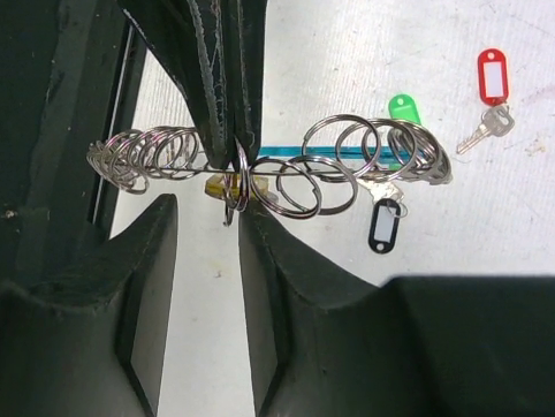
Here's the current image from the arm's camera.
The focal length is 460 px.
Q: To pass between the green-tagged key at (401, 106) and the red-tagged key at (491, 62) without going around either, which side of the red-tagged key at (491, 62) should the fingers skim past, left or right?
A: Left.
Q: Tap the green-tagged key at (401, 106) on its right side, camera view. Does the green-tagged key at (401, 106) end up farther or closer, relative to the red-tagged key at (491, 62)?
A: Farther.
